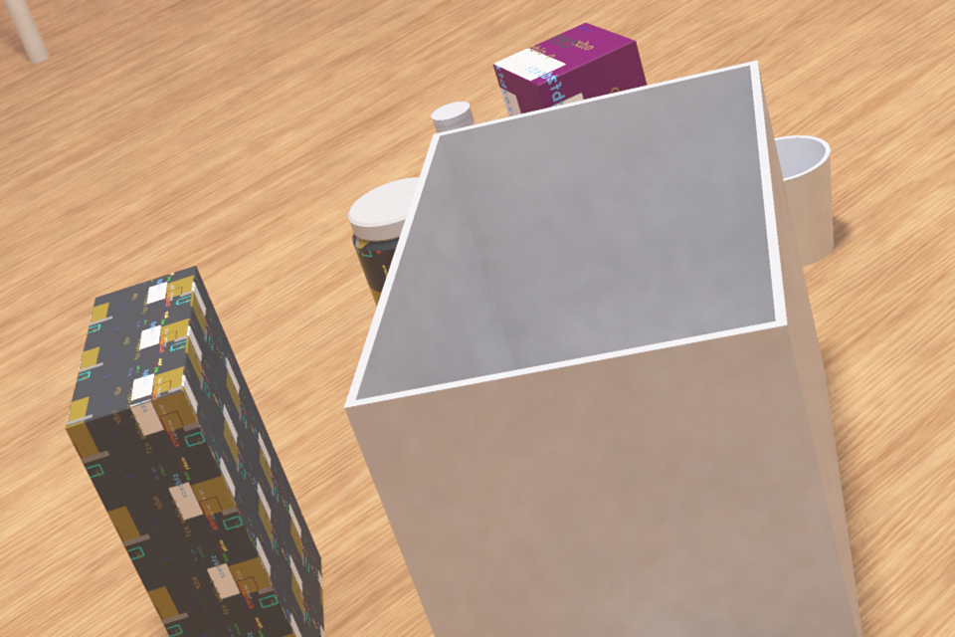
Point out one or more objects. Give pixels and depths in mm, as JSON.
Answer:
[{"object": "box", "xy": [191, 468], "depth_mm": 790}]

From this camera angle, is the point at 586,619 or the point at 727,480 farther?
the point at 586,619

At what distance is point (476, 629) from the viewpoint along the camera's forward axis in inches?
30.22

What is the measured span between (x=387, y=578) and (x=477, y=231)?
8.79 inches

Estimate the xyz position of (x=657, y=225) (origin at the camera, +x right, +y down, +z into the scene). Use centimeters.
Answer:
(11.1, -5.8, 97.4)

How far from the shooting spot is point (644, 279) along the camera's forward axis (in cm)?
99.4

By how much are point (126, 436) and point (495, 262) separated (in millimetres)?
304

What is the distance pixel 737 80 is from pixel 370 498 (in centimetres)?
36.4

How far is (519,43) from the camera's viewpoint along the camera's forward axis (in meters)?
1.734

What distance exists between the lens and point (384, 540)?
997 mm

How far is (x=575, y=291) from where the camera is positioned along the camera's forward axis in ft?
3.295

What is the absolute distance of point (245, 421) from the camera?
2.942 feet

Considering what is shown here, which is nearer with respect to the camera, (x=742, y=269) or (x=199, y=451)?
(x=199, y=451)

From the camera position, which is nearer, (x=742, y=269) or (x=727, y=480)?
(x=727, y=480)

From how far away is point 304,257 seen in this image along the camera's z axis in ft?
4.619

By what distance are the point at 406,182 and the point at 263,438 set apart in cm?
28.0

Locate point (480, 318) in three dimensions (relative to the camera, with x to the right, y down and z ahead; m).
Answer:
(0.002, 0.000, 0.973)

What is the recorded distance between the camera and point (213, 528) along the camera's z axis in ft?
2.651
